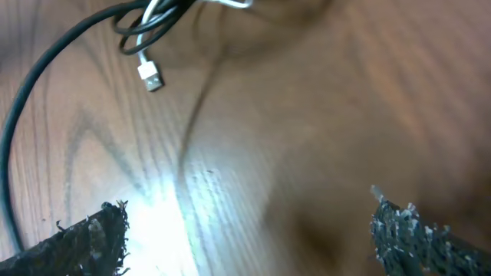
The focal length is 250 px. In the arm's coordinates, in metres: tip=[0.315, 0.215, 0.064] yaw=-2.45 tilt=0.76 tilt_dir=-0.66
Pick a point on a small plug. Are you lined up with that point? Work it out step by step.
Small plug: at (147, 69)
Where the gripper would land, going straight down: (266, 222)
Offset right in the picture ≈ -0.099 m
Offset up in the picture ≈ 0.125 m
Picture right, in the arm's axes = (cos(yaw), sin(yaw)) = (cos(-2.45), sin(-2.45)) = (-0.770, -0.638)
Picture up, in the arm's axes = (-sin(yaw), cos(yaw)) = (0.638, -0.770)
Move = offset right × picture right + offset up × picture up = -0.099 × (-0.770, -0.638) + 0.125 × (0.638, -0.770) = (0.156, -0.033) m
New position = tip + move = (0.315, 0.215) + (0.156, -0.033) = (0.471, 0.182) m
Length of the move = √(0.156² + (-0.033)²) = 0.159 m
Lined up (within 0.02 m)? 0.159 ≥ 0.02, so no
